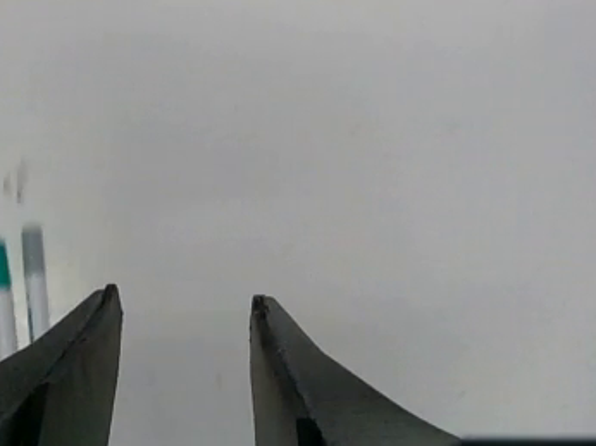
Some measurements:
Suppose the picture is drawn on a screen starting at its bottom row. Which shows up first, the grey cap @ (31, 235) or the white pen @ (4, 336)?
The white pen
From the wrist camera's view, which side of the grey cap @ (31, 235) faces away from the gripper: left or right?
Left
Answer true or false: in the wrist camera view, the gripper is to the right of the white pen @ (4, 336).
True
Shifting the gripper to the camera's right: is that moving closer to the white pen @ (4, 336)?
No
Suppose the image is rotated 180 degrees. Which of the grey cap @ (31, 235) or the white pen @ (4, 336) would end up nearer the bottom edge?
The grey cap
